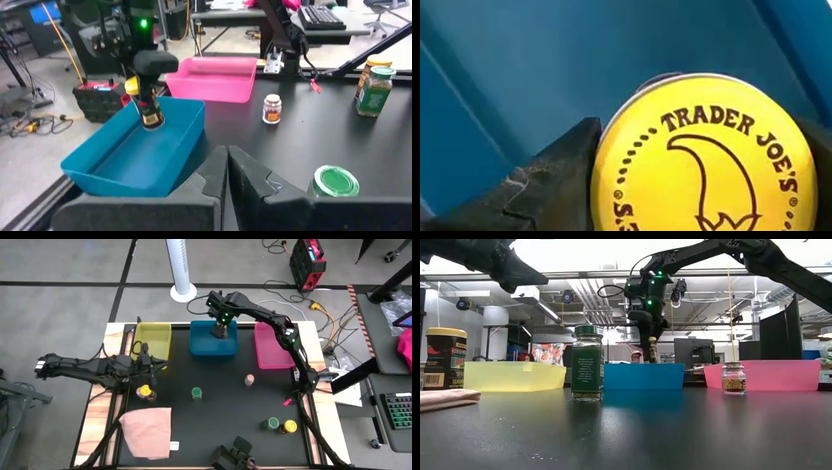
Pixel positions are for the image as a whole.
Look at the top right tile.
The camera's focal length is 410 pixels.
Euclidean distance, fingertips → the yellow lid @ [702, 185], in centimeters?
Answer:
Roughly 3 cm
